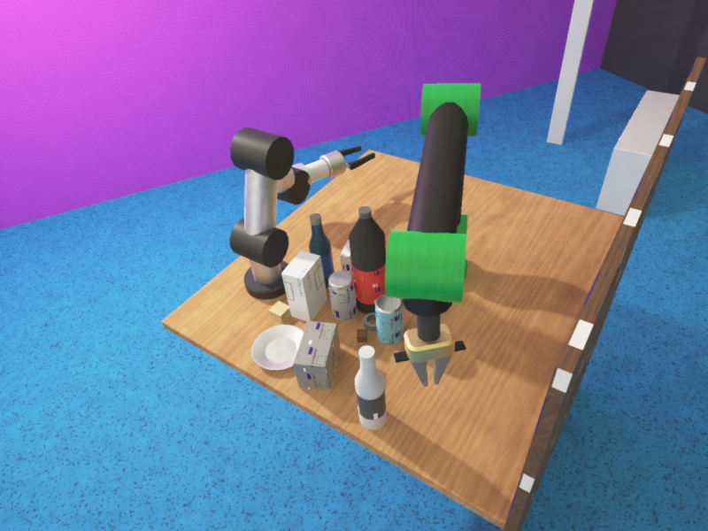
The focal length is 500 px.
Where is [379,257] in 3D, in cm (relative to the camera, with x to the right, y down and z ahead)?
(6.1, -2.0, 120.1)

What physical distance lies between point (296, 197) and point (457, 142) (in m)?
0.673

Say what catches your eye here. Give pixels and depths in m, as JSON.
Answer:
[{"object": "block", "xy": [280, 311], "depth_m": 1.322}, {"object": "box", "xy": [317, 356], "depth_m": 1.119}, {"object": "bottle", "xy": [367, 260], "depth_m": 1.197}, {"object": "plate", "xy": [277, 347], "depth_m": 1.262}]

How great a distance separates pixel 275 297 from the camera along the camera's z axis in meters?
1.394

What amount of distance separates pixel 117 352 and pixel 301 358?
170.7 cm

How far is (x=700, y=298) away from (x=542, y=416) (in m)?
2.276

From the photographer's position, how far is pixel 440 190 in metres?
0.850

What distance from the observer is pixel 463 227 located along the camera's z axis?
1.277 meters

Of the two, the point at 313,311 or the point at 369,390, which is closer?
the point at 369,390

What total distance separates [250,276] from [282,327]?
211 mm

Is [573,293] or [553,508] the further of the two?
[553,508]

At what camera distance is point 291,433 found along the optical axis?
205.0cm

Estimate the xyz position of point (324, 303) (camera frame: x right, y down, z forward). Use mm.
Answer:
(-82, 103, 1368)

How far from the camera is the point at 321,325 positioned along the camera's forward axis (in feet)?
3.894

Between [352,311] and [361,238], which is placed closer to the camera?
[361,238]

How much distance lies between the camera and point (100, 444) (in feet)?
6.819

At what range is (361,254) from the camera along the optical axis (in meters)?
1.187

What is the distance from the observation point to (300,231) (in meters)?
1.621
